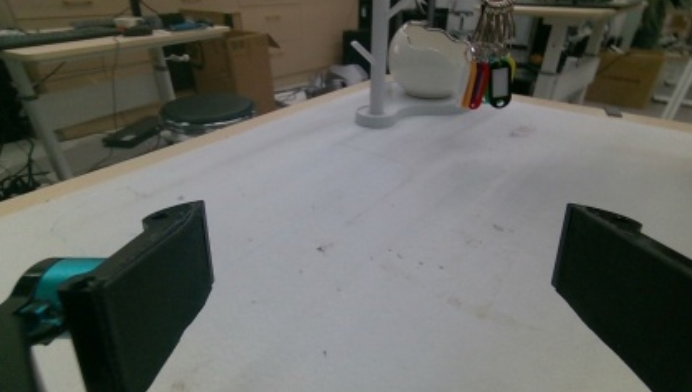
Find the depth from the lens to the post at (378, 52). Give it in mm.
463 mm

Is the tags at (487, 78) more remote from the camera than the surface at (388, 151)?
no

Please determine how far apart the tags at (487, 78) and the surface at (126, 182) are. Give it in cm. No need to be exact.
38 cm

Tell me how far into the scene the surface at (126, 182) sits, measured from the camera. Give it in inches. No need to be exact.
14 in

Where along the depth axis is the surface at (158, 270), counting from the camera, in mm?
65 mm

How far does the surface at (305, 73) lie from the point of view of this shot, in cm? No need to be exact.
311 cm

